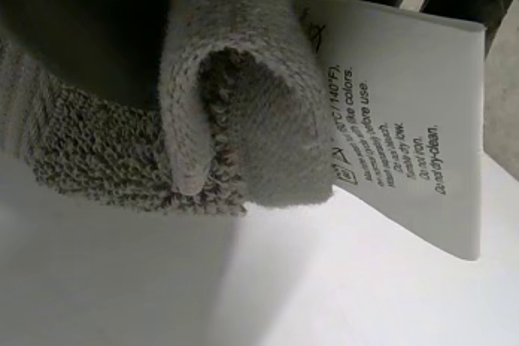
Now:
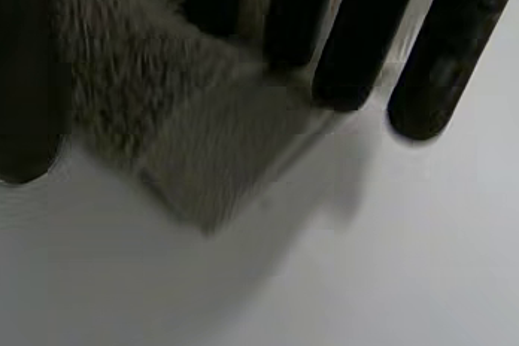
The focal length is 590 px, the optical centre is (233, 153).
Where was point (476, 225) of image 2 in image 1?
out of view
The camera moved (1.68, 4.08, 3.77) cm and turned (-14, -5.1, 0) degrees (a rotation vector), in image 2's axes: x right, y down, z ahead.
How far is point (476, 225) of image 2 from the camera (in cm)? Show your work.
In image 1: out of view, so can't triangulate
Depth ≈ 18.6 cm
